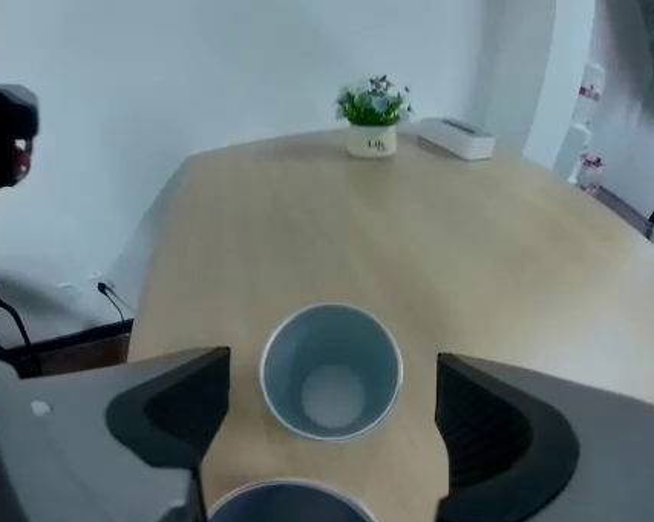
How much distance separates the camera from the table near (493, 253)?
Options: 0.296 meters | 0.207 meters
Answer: 0.296 meters
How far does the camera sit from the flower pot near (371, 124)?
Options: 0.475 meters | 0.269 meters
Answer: 0.475 meters
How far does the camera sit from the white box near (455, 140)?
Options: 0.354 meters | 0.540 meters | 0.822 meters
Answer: 0.540 meters
